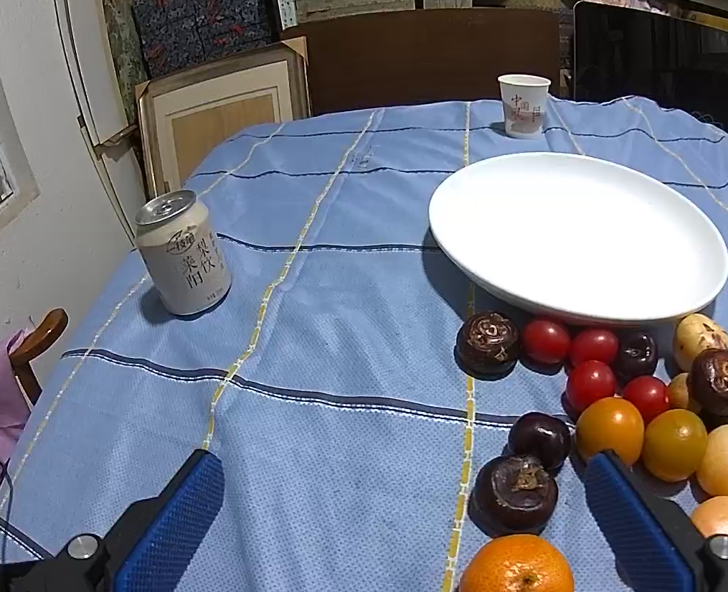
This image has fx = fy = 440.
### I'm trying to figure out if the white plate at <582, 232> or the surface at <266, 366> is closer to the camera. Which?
surface at <266, 366>

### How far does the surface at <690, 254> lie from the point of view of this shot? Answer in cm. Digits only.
30.5

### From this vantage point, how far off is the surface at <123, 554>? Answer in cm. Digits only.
6.4

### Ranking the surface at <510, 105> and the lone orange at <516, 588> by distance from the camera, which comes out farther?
surface at <510, 105>

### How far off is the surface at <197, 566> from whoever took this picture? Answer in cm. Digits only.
18.5

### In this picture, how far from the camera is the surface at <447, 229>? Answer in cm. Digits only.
35.0

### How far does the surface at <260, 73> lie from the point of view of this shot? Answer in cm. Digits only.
130.6

